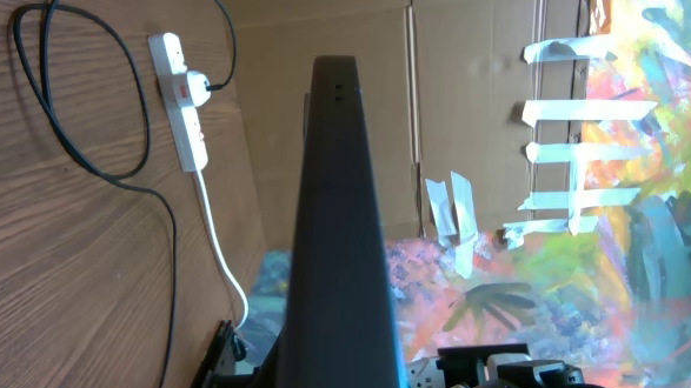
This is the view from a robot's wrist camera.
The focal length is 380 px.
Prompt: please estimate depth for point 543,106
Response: Approximately 38.6 in.

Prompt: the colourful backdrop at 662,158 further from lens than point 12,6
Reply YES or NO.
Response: YES.

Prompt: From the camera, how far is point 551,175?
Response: Approximately 41.2 in.

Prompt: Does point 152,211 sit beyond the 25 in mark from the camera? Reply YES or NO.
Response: NO.

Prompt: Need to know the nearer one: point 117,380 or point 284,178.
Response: Point 117,380.

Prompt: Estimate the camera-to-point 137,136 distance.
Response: Approximately 18.9 in.

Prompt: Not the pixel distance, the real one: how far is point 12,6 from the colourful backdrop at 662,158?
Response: Approximately 52.9 in.

